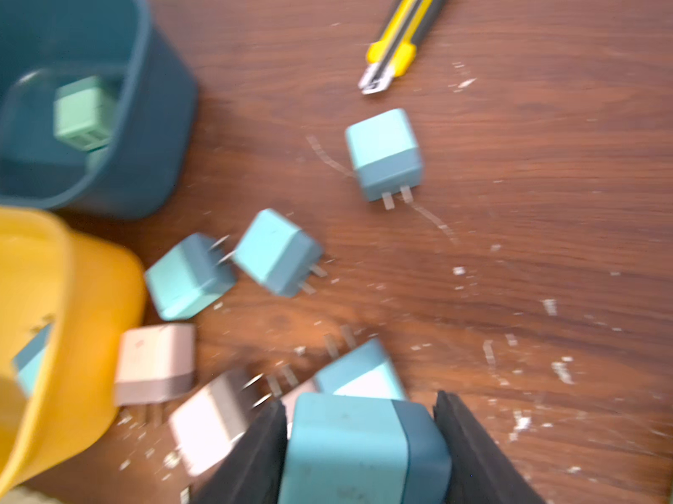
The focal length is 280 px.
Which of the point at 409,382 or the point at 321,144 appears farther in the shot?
the point at 321,144

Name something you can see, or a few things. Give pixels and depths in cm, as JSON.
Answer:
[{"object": "blue plug", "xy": [363, 454], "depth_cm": 6.9}]

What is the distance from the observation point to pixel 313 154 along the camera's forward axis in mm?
245

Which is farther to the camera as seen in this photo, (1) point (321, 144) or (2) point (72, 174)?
(2) point (72, 174)

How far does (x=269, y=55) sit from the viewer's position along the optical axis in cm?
28.7

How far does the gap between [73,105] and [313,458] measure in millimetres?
332

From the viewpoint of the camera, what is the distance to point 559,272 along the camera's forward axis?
18.0 cm

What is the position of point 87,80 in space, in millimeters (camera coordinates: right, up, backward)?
(-214, 139, -257)

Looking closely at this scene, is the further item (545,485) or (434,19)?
(434,19)

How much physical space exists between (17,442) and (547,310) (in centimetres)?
31.7

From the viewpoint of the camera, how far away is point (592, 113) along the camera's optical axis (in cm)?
20.0

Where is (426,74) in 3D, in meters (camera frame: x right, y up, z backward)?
(0.078, 0.143, -0.240)

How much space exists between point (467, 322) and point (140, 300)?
24.5 cm

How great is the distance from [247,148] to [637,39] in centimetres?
32.5

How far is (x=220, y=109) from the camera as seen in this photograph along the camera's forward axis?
0.927 ft

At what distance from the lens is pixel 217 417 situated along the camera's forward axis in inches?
7.11

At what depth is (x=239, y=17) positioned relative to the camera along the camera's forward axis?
1.022ft

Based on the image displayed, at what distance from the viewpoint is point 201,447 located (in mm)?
180
